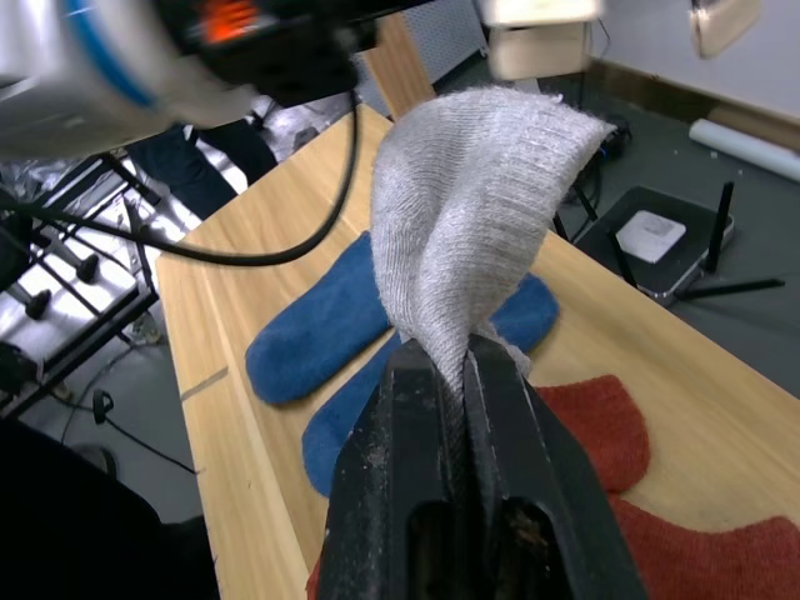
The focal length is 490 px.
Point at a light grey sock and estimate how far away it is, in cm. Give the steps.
Location: (476, 168)
Edge pixels: (397, 326), (518, 92)
Apparent size = √((518 − 397)² + (326 − 92)²) = 263 px
True size ≈ 5.2 cm
Depth = focal length × true size ÷ apparent size = 490 × 5.2 ÷ 263 = 9.7 cm
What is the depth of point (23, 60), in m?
0.15
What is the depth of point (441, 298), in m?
0.09
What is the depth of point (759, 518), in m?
0.21
